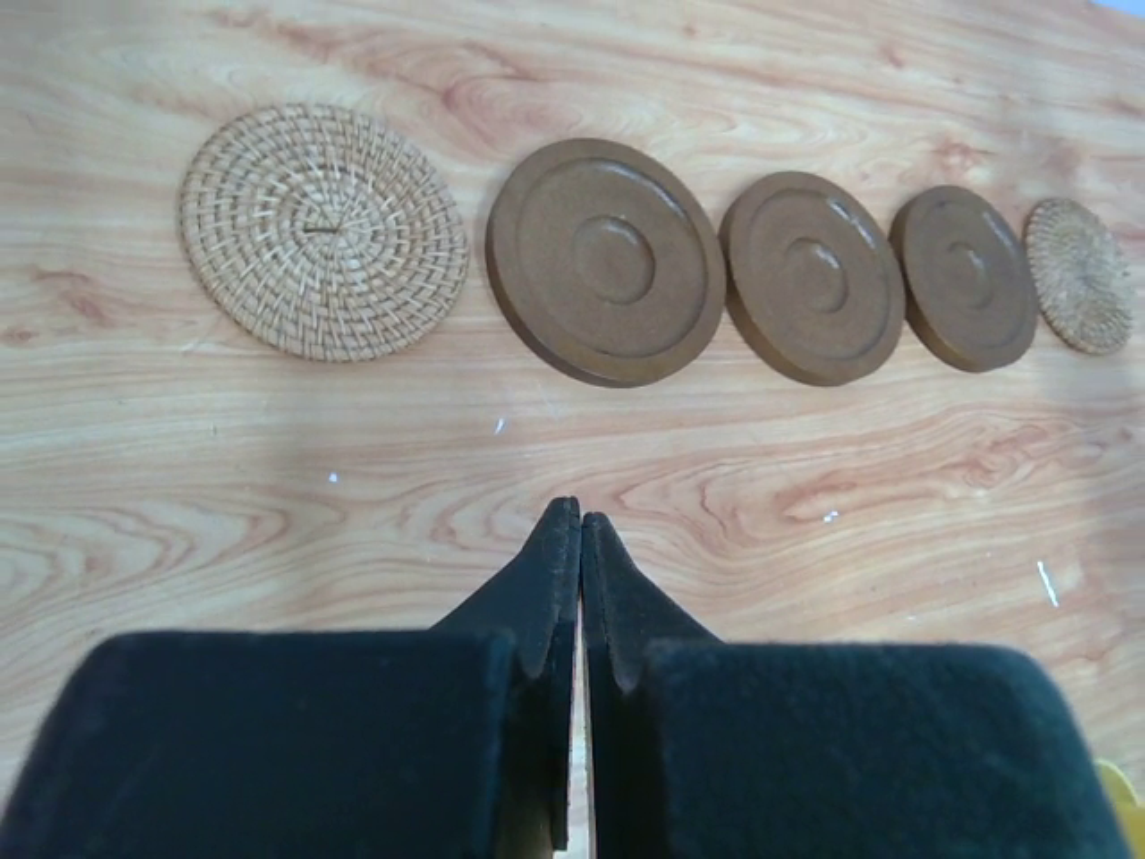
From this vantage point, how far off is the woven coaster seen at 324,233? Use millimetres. 254 mm
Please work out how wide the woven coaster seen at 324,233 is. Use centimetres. 10.2 cm
